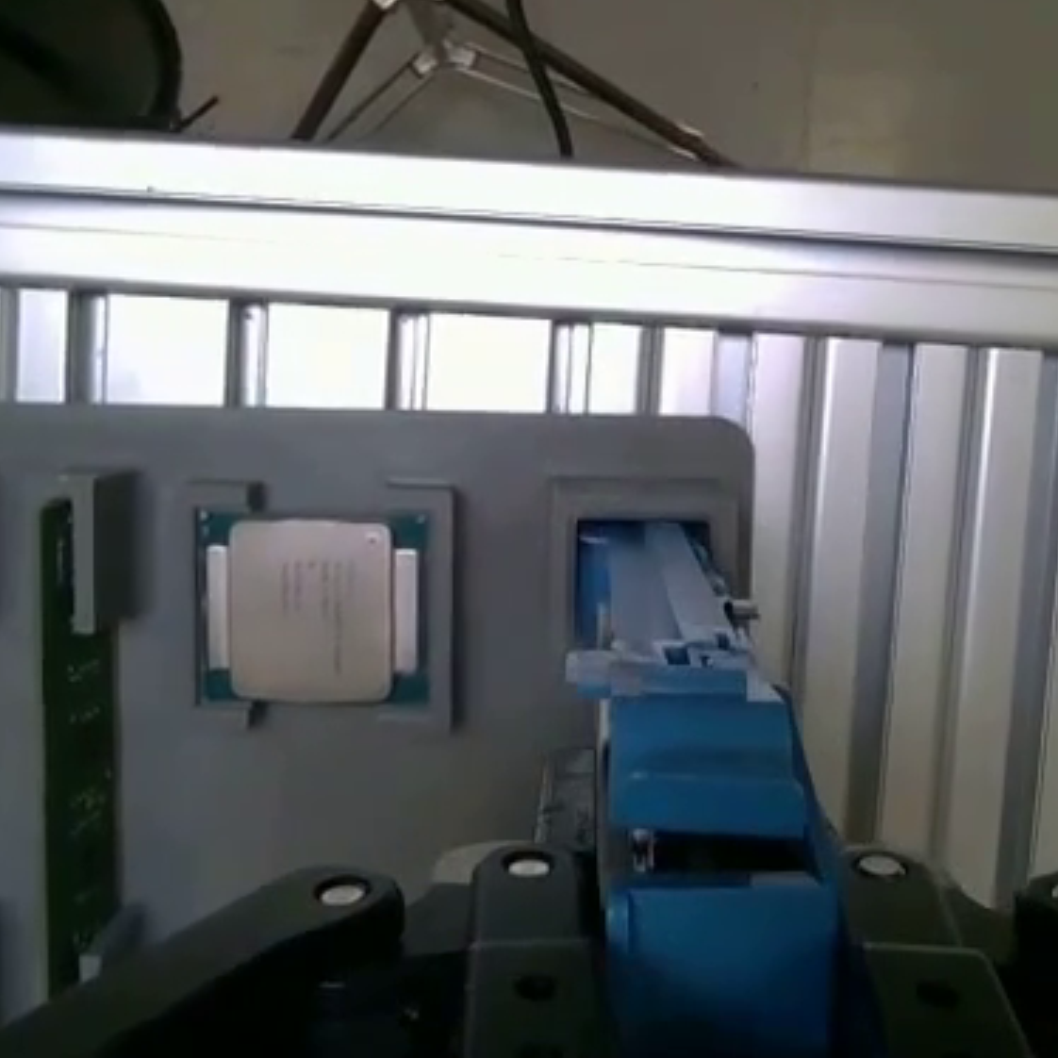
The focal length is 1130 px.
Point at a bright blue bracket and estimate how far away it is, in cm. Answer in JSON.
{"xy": [719, 844], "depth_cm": 11.7}
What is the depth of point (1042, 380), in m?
0.278
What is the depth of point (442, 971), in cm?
10.5
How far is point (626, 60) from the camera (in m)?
1.062
